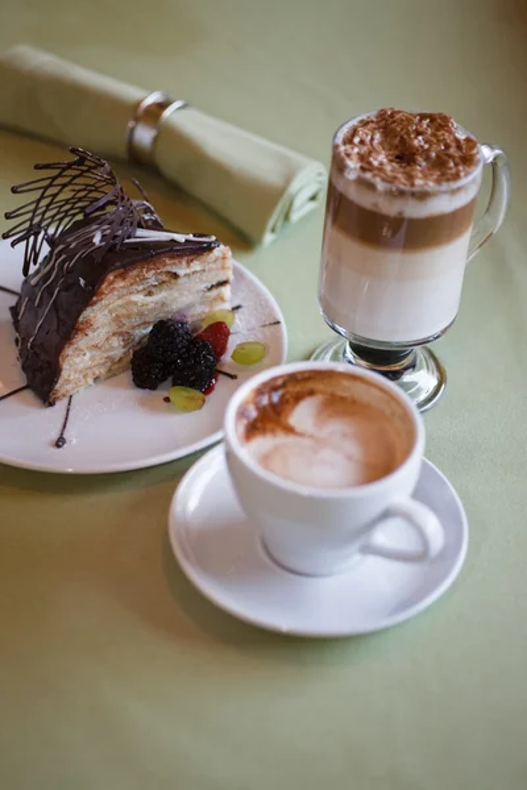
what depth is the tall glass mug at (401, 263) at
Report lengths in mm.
Roughly 730 millimeters.
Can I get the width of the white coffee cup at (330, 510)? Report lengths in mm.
Roughly 96 millimeters.
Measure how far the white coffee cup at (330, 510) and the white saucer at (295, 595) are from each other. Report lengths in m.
Roughly 0.056 meters.
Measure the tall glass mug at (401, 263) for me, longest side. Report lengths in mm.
Roughly 136 millimeters.
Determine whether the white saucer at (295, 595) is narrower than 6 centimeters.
No.
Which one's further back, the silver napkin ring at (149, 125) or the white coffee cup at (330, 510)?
The silver napkin ring.
